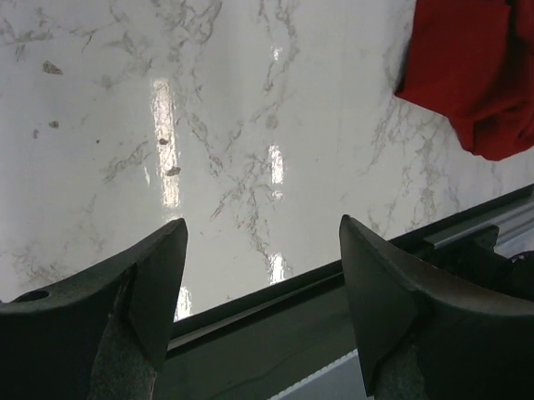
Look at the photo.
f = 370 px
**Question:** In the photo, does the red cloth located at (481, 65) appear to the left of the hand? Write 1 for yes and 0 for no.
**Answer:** 0

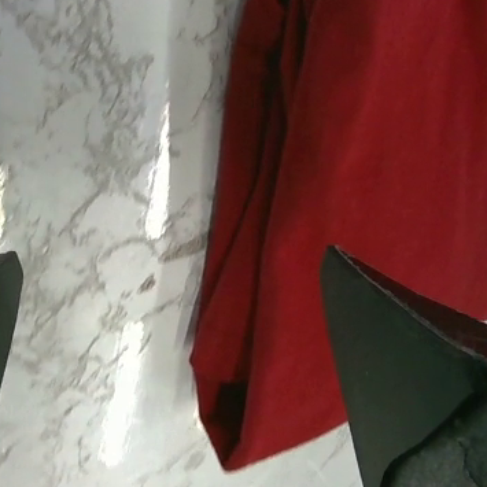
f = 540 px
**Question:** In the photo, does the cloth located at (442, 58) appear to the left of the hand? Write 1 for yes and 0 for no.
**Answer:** 0

